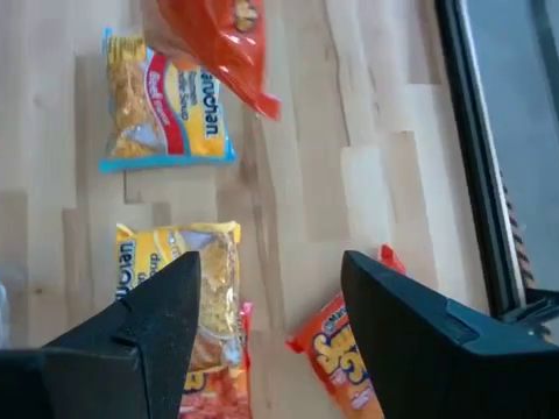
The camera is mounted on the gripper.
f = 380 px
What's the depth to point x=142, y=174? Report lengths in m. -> 0.354 metres.
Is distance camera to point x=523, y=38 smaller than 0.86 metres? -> No.
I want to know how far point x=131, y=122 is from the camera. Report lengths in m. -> 0.318 metres.
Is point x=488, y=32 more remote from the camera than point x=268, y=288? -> Yes.
